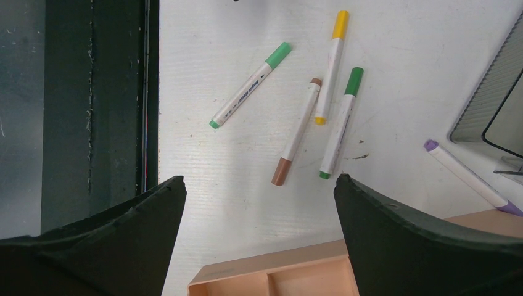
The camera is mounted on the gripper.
### If someone wants the gripper to back off from the purple marker @ (436, 150), which way, left or right, should they move it in the camera's view? Answer in JSON.
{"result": "left"}

### Would someone who claims the purple marker @ (436, 150) lies left of the image centre be mistaken? Answer in JSON.
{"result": "yes"}

